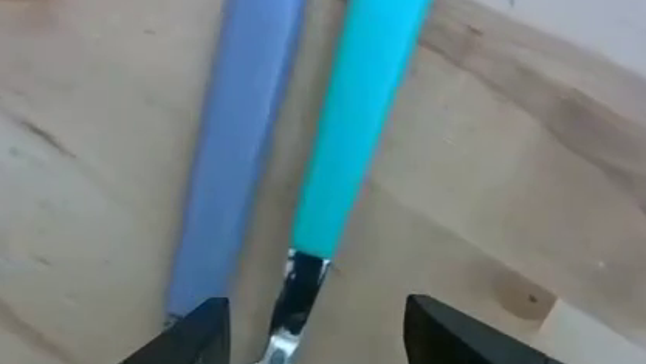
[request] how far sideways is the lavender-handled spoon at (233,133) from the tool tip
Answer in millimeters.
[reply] 23 millimeters left
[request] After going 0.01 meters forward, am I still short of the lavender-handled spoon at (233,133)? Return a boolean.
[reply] True
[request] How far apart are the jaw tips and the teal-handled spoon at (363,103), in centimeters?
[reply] Approx. 5.1 centimeters
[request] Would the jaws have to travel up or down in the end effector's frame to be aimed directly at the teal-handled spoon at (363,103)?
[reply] Up
